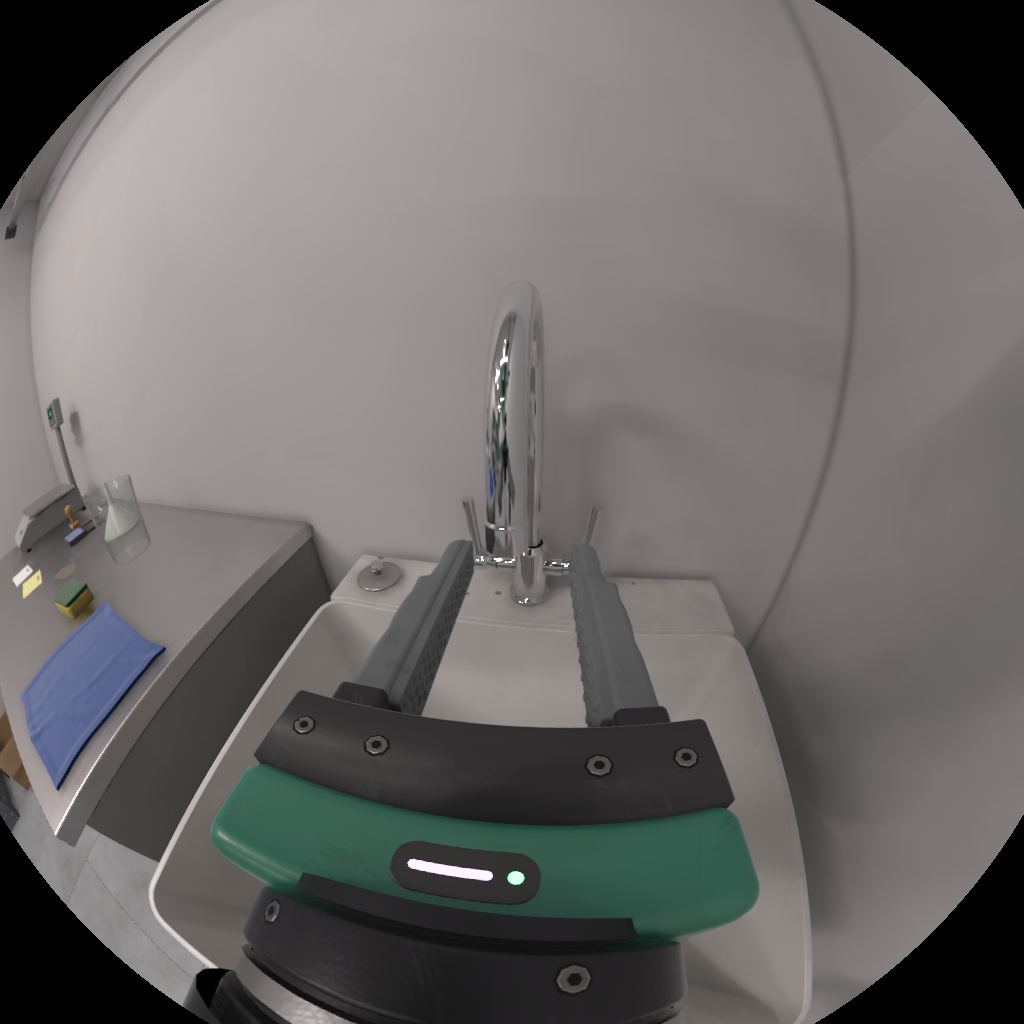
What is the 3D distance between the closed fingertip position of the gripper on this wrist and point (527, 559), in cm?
25.5

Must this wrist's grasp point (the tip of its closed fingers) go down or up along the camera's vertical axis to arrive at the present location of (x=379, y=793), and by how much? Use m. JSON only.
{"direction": "down", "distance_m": 0.021}

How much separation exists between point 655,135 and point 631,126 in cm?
2.9

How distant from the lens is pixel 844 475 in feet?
1.074

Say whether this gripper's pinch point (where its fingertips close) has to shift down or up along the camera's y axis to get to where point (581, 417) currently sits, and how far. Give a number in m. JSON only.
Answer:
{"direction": "up", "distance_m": 0.133}

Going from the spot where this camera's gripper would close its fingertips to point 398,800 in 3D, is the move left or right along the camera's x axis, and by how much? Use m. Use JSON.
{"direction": "left", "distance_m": 0.021}

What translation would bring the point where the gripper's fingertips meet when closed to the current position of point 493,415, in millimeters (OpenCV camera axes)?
(-13, -67, -1)

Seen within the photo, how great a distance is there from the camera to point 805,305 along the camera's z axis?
0.282 meters

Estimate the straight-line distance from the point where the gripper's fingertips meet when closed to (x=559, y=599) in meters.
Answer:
0.311

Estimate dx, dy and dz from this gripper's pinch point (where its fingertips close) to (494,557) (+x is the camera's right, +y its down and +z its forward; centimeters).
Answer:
(-2.6, 3.5, 27.6)

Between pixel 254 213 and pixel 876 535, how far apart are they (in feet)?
3.080

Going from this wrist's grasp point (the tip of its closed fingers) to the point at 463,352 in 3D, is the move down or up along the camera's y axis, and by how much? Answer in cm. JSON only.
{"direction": "up", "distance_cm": 20.7}

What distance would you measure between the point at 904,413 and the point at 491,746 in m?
0.481

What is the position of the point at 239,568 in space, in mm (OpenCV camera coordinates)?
(-402, 83, 418)

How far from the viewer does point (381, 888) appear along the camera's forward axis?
0.024m

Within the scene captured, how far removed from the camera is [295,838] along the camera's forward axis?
0.092 feet

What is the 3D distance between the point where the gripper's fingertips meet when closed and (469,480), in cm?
31.1

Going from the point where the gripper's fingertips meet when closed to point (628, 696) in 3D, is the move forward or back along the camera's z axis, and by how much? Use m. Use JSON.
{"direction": "back", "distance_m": 0.095}

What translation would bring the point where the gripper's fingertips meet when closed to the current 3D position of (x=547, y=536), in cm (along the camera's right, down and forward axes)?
(4.4, 1.2, 32.2)

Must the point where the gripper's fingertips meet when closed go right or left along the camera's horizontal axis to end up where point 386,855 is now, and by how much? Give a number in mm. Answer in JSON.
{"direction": "left", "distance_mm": 21}
